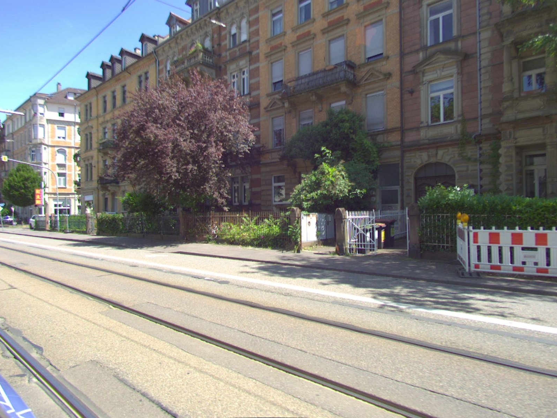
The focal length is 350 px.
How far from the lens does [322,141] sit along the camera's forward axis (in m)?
17.3

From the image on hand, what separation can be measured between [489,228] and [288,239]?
737cm

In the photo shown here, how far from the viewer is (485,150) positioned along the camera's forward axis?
14326 mm

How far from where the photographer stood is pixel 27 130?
57.4 metres

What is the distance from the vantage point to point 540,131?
38.9 feet

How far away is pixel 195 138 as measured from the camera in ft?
58.1

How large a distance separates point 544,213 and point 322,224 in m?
7.70

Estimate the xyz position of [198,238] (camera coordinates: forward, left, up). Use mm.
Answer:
(17149, 3988, -1439)

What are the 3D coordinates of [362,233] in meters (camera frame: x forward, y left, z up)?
(11.51, -2.77, -0.78)

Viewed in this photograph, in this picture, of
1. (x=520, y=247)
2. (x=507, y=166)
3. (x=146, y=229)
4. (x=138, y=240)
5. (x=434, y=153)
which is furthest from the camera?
(x=146, y=229)

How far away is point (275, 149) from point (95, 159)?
1075 inches

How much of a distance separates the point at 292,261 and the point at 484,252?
513 centimetres

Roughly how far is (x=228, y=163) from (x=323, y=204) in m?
7.80

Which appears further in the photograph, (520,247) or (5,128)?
(5,128)

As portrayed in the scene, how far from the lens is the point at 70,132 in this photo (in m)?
57.0

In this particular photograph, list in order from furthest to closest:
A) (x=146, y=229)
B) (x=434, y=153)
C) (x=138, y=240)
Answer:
(x=146, y=229)
(x=138, y=240)
(x=434, y=153)

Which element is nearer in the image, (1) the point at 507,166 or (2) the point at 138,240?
(1) the point at 507,166

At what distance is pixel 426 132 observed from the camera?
15986mm

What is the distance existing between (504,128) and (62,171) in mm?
62001

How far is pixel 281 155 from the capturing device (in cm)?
2033

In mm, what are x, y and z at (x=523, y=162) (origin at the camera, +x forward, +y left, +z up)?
(13764, -9562, 1776)

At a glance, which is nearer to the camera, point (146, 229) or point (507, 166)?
point (507, 166)

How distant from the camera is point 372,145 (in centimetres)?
1653
